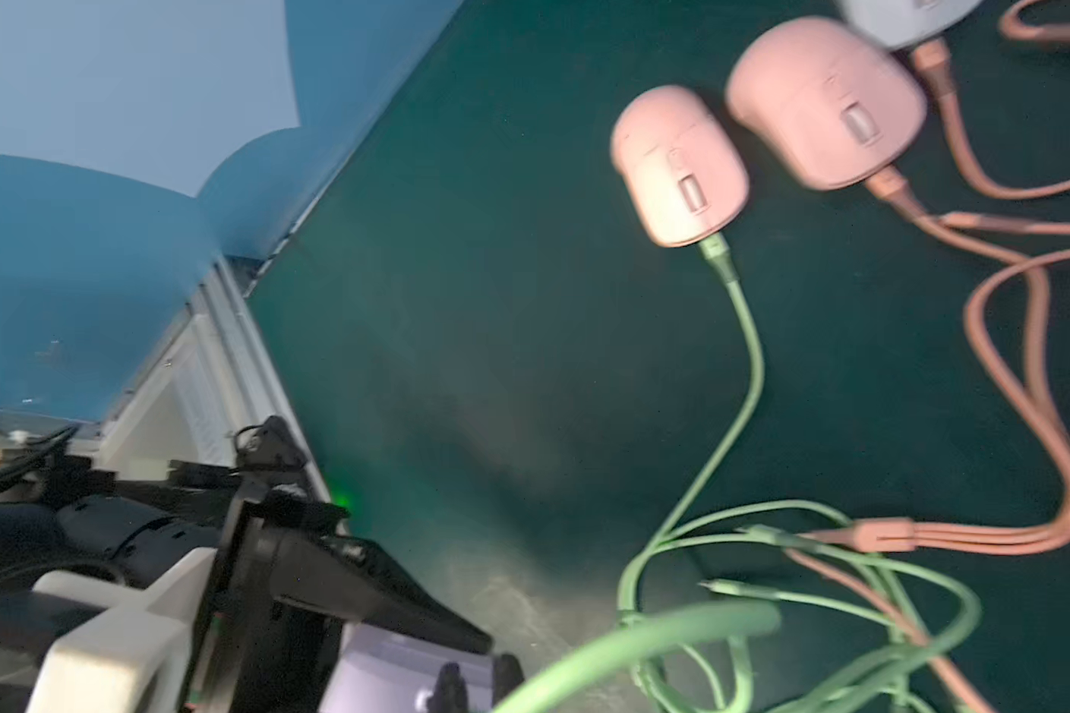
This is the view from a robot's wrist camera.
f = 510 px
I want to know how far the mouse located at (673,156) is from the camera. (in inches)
around 12.1 in

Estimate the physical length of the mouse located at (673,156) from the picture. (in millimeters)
around 94 mm

